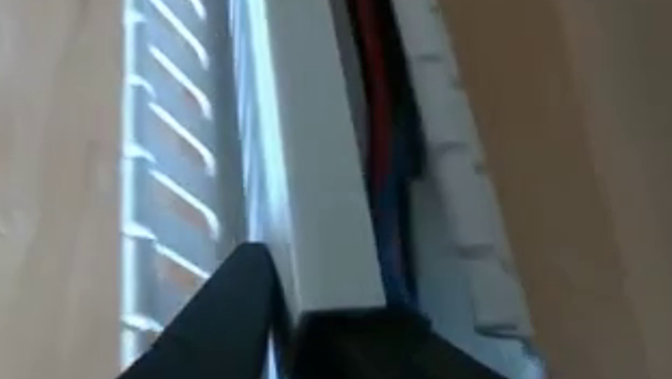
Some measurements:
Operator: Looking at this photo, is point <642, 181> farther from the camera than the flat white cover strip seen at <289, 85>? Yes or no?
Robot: Yes
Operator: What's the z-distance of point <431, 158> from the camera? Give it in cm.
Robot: 11 cm
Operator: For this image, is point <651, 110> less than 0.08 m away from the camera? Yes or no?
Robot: No
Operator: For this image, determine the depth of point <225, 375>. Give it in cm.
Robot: 6 cm
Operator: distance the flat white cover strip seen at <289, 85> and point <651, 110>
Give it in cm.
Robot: 7 cm
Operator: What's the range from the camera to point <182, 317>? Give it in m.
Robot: 0.08 m
